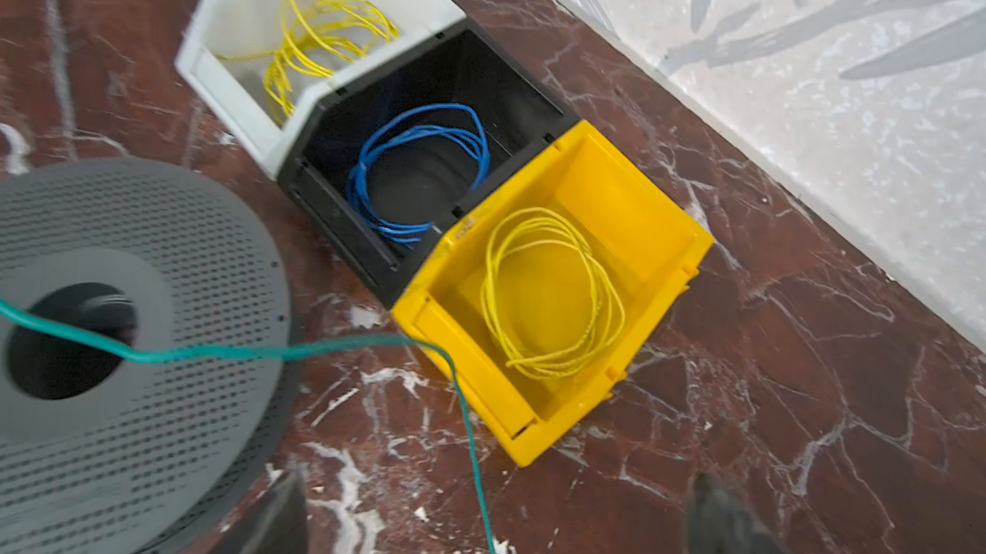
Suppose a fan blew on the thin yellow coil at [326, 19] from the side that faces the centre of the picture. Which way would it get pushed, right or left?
Left.
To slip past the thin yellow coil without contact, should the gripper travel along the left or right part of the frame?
Right.
